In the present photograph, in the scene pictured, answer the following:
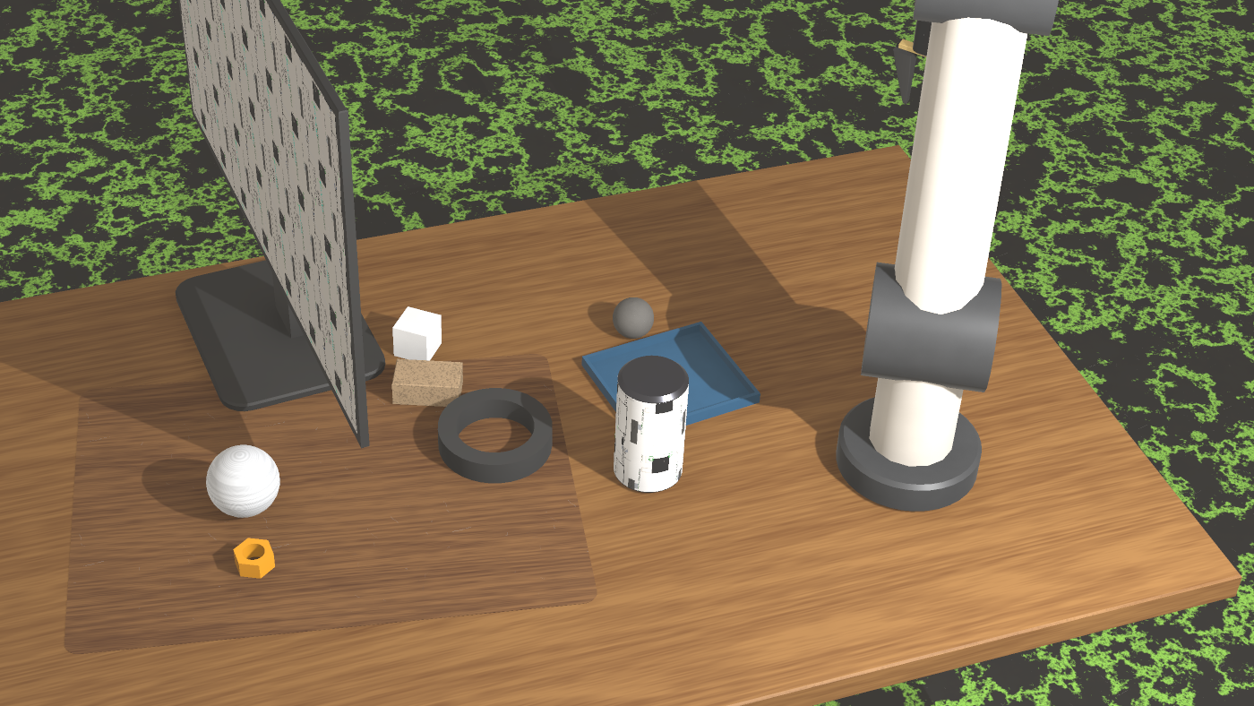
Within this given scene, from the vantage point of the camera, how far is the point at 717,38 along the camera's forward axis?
4.029 meters

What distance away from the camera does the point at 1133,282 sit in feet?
11.333

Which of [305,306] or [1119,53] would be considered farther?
[1119,53]

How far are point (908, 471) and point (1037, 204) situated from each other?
6.159 feet

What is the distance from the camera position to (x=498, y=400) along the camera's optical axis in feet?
6.319

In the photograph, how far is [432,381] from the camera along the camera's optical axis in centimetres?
193.8

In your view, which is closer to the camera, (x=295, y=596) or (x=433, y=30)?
(x=295, y=596)

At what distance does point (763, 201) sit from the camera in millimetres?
2239

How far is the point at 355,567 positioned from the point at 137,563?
196 mm

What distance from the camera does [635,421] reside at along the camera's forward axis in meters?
1.809

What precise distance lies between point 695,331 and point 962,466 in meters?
0.335

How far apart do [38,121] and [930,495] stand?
94.34 inches

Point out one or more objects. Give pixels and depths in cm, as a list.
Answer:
- box [426,383]: 193.6 cm

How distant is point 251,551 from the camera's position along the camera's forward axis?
1780 millimetres

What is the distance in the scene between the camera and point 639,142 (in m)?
3.732

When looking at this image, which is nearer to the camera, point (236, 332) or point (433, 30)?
point (236, 332)

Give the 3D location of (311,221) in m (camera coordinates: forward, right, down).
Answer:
(1.731, -0.278, -0.116)

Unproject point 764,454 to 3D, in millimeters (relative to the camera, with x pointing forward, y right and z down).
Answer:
(1915, 134, 99)
